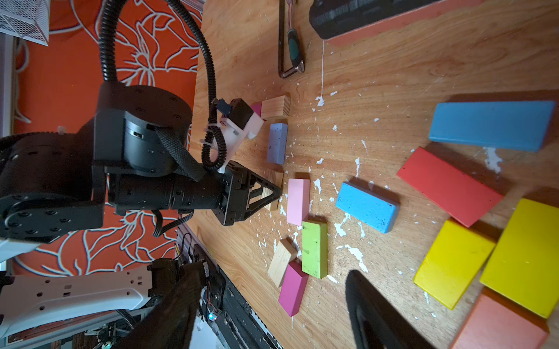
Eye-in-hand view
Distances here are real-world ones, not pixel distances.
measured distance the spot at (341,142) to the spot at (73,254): 0.81 m
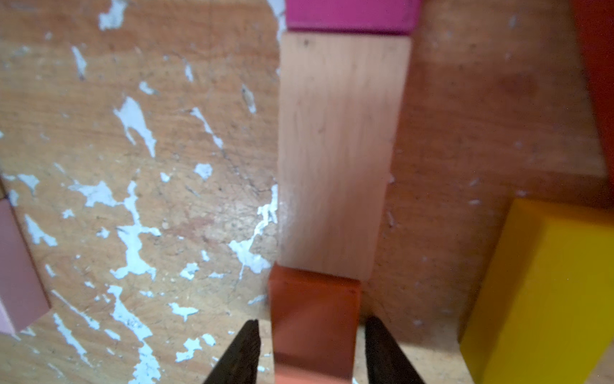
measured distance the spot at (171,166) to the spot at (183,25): 0.04 m
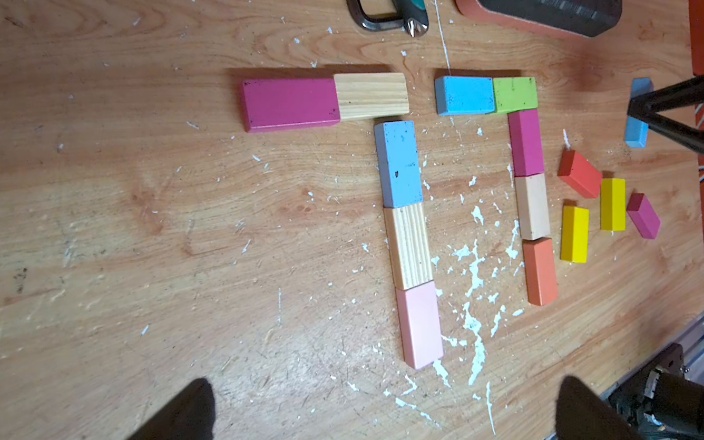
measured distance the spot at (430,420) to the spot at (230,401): 0.17 m
